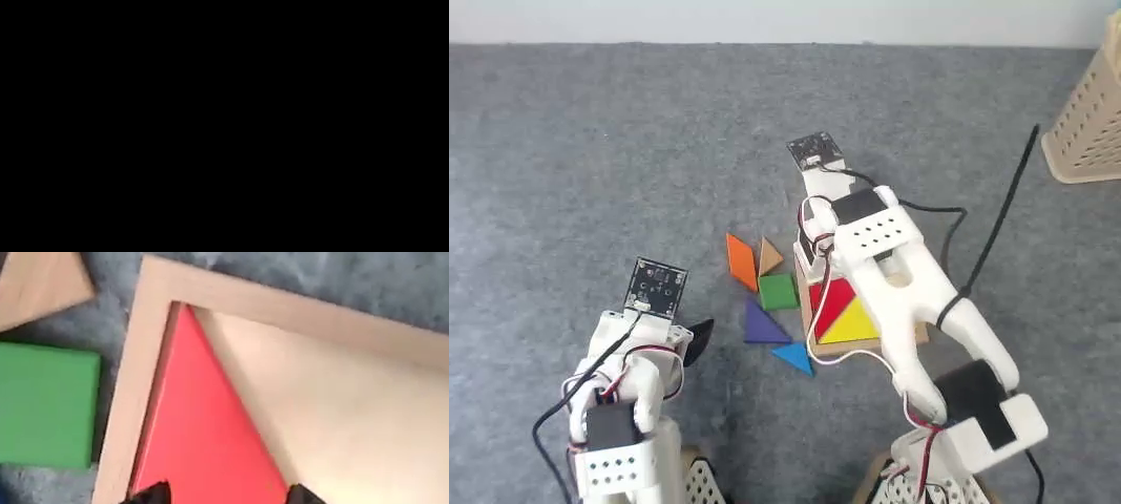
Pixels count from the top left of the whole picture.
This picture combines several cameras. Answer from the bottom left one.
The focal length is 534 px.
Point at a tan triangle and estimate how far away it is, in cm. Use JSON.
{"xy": [37, 267], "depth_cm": 14.7}
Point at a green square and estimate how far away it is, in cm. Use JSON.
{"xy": [29, 401], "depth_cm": 15.7}
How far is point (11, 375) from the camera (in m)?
0.154
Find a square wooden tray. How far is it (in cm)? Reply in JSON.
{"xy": [345, 328], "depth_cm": 15.1}
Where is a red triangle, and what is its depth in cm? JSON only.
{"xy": [204, 444], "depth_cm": 16.0}
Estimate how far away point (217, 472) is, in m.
0.163
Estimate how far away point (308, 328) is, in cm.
15.1
